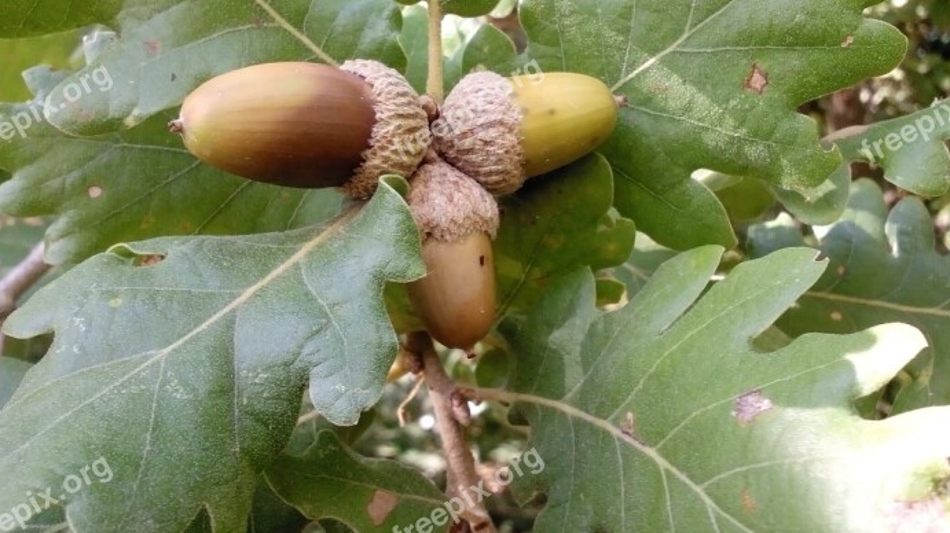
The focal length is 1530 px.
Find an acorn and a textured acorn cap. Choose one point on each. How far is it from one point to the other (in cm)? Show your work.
Acorn: pixel (307, 125), depth ≈ 18.0 cm
Textured acorn cap: pixel (389, 128), depth ≈ 18.7 cm
Difference across the image ≈ 0.9 cm
Depth difference = 18.7 − 18.0 = 0.7 cm
Distance = √(difference across the image² + depth difference²) = √(0.9² + 0.7²) = 1.1 cm
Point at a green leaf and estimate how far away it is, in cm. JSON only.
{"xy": [723, 26], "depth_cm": 19.5}
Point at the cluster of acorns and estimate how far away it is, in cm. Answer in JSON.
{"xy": [409, 146], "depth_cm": 18.8}
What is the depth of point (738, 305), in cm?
17.6
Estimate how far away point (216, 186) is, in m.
0.21
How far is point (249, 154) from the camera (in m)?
0.18
